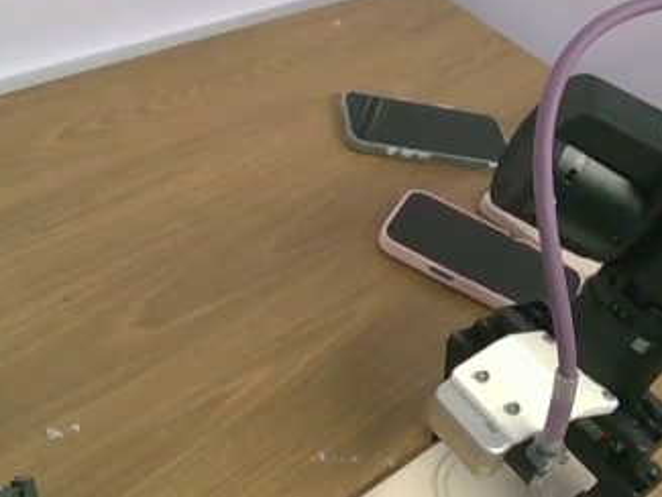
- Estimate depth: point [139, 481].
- Approx. 16.2in
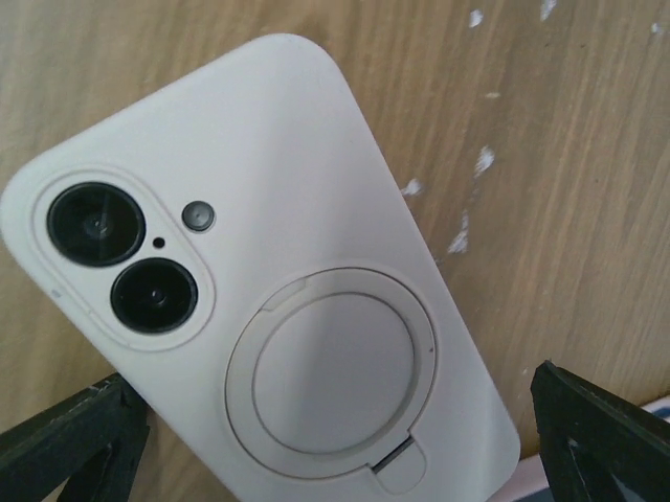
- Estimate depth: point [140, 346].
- Approx. 3.3in
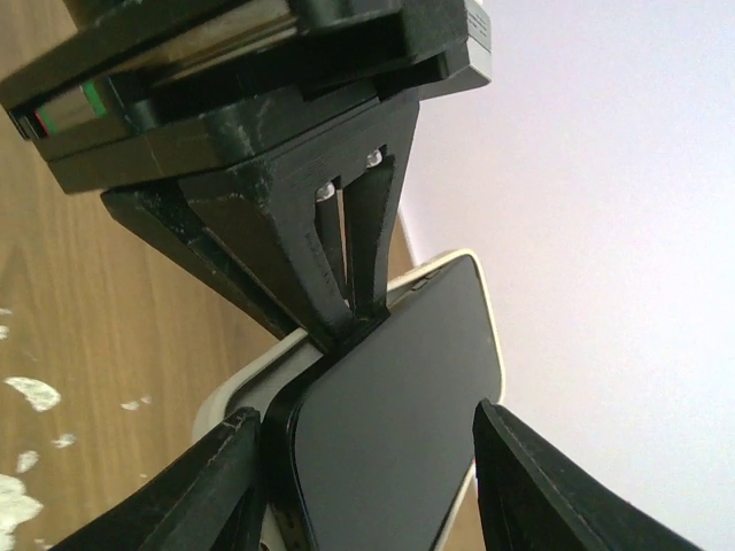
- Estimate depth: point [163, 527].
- Approx. 2.1in
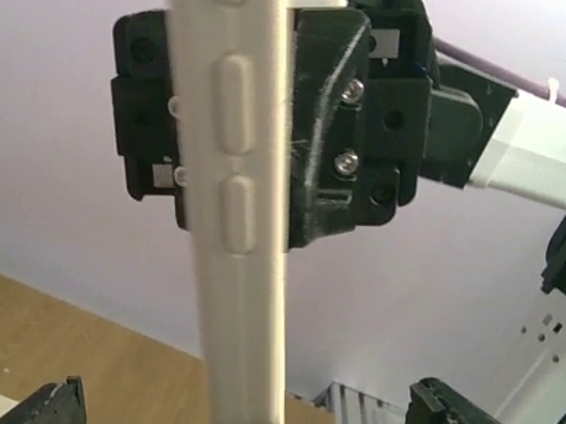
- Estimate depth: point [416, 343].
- Approx. 32.2in
